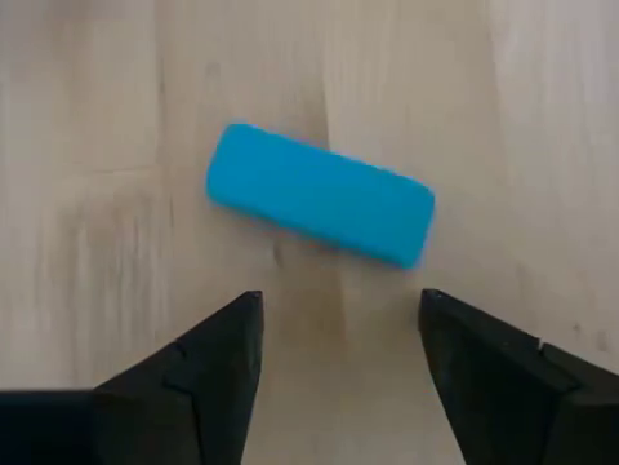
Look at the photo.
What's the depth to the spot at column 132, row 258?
4.6 inches
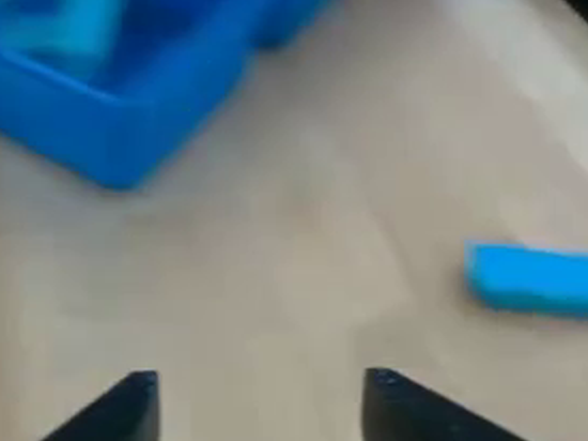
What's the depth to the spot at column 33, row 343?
8.5 inches
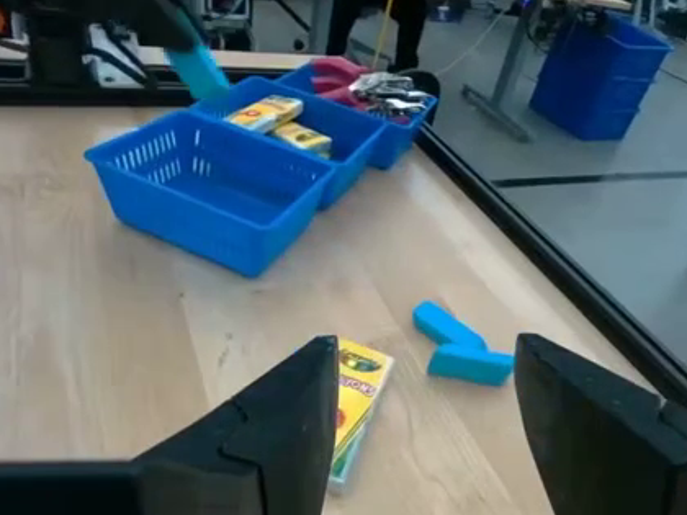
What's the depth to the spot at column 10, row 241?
15.2 inches
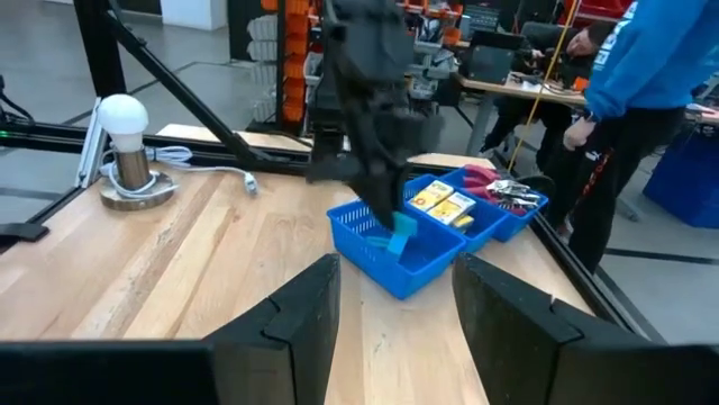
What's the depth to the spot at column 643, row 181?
123.6 inches
